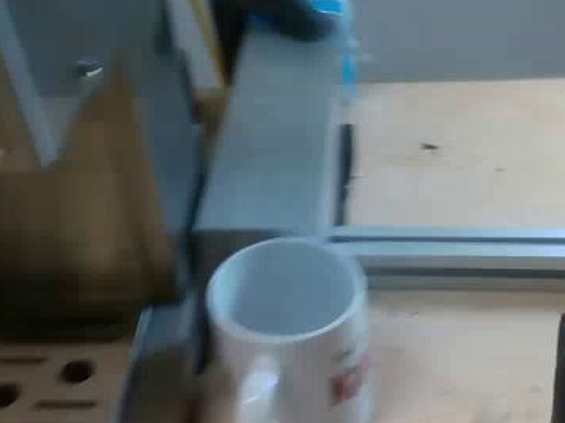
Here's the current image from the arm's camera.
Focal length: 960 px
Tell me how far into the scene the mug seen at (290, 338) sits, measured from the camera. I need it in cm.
46 cm.

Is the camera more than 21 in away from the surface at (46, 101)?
Nope.

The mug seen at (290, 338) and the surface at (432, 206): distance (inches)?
10 in.

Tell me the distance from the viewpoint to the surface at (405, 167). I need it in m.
0.72 m.

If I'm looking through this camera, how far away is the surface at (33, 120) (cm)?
36 cm.

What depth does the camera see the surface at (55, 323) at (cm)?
55 cm.

